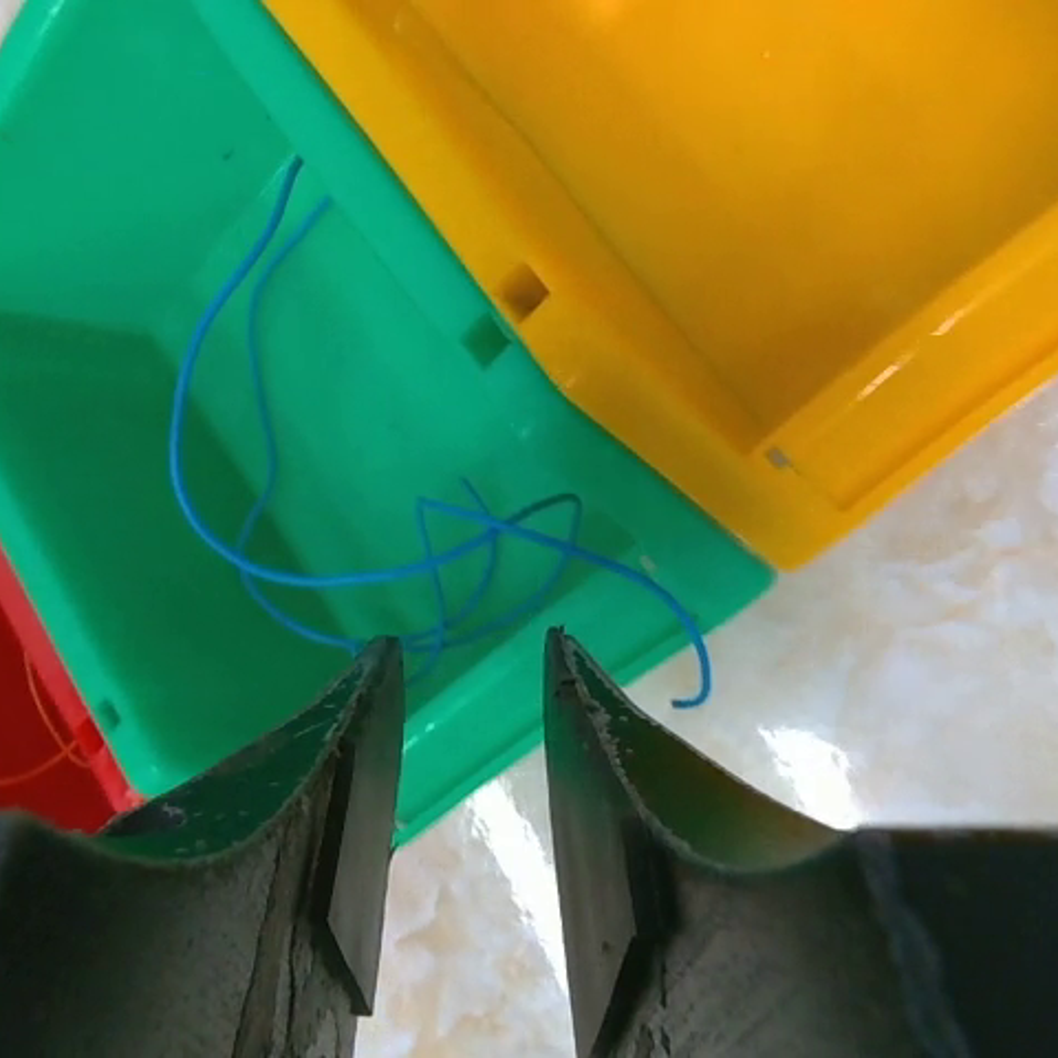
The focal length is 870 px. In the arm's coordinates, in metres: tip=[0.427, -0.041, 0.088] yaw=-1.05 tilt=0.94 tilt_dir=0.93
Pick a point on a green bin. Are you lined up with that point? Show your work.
Green bin: pixel (95, 192)
Where the gripper would land, going straight down: (536, 634)
Error right in the image: about -0.112 m
Error up in the image: about 0.100 m
Image right, in the arm's axes = (cos(yaw), sin(yaw)) = (cos(-1.05), sin(-1.05)) = (0.498, -0.867)
Image up, in the arm's axes = (-sin(yaw), cos(yaw)) = (0.867, 0.498)
Move = error right * image right + error up * image up = -0.112 * (0.498, -0.867) + 0.100 * (0.867, 0.498) = (0.031, 0.147) m
New position = tip + move = (0.427, -0.041) + (0.031, 0.147) = (0.458, 0.106) m
Length of the move = sqrt(0.031^2 + 0.147^2) = 0.150 m
Lined up (within 0.02 m)? 0.150 >= 0.02, so no
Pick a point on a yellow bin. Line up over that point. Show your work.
Yellow bin: pixel (792, 236)
Where the gripper would land, going straight down: (536, 634)
Error right in the image: about 0.042 m
Error up in the image: about 0.083 m
Image right, in the arm's axes = (cos(yaw), sin(yaw)) = (cos(-1.05), sin(-1.05)) = (0.498, -0.867)
Image up, in the arm's axes = (-sin(yaw), cos(yaw)) = (0.867, 0.498)
Move = error right * image right + error up * image up = 0.042 * (0.498, -0.867) + 0.083 * (0.867, 0.498) = (0.093, 0.005) m
New position = tip + move = (0.427, -0.041) + (0.093, 0.005) = (0.520, -0.036) m
Length of the move = sqrt(0.093^2 + 0.005^2) = 0.093 m
Lined up to begin with (within 0.02 m)? 0.093 >= 0.02, so no
